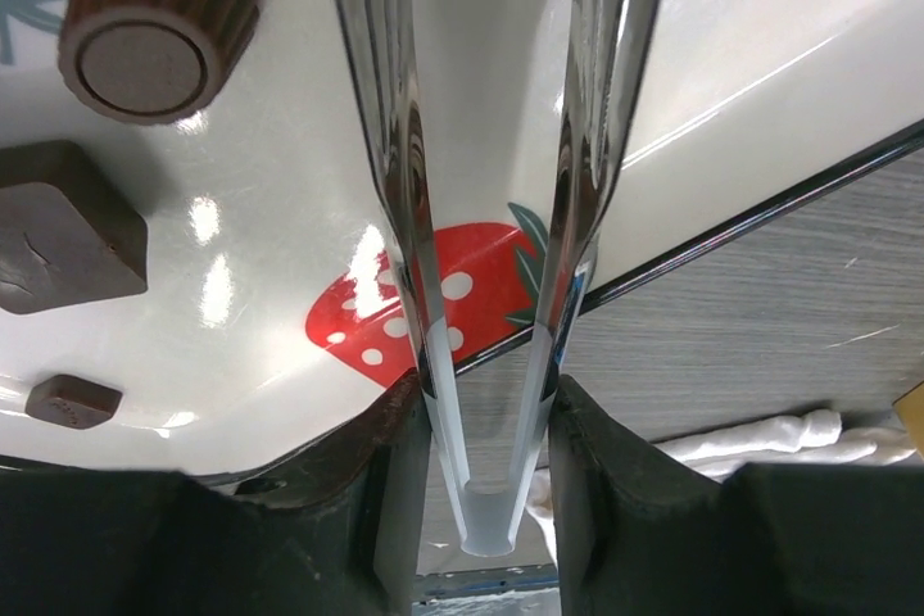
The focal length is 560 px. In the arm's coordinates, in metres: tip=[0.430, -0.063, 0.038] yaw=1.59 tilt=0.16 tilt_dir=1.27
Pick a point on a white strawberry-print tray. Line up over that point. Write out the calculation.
White strawberry-print tray: at (256, 349)
Where the gripper would land: (484, 369)
Error right in the picture ≈ -0.062 m
Error up in the picture ≈ 0.002 m
Picture right, in the arm's axes = (cos(yaw), sin(yaw)) = (cos(1.59), sin(1.59)) = (-0.019, 1.000)
Picture up, in the arm's axes = (-sin(yaw), cos(yaw)) = (-1.000, -0.019)
Move = error right × picture right + error up × picture up = -0.062 × (-0.019, 1.000) + 0.002 × (-1.000, -0.019) = (-0.001, -0.062) m
Target = tip + move = (0.430, -0.063) + (-0.001, -0.062) = (0.429, -0.125) m
Distance to move = √((-0.001)² + (-0.062)²) = 0.062 m
Lined up already (within 0.02 m)? 0.062 ≥ 0.02, so no
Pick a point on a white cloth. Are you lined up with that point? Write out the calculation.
White cloth: at (784, 439)
Where the gripper would land: (484, 369)
Error right in the picture ≈ 0.139 m
Error up in the picture ≈ -0.107 m
Picture right, in the arm's axes = (cos(yaw), sin(yaw)) = (cos(1.59), sin(1.59)) = (-0.019, 1.000)
Picture up, in the arm's axes = (-sin(yaw), cos(yaw)) = (-1.000, -0.019)
Move = error right × picture right + error up × picture up = 0.139 × (-0.019, 1.000) + (-0.107) × (-1.000, -0.019) = (0.104, 0.141) m
Target = tip + move = (0.430, -0.063) + (0.104, 0.141) = (0.534, 0.078) m
Distance to move = √(0.104² + 0.141²) = 0.175 m
Lined up (within 0.02 m)? 0.175 ≥ 0.02, so no
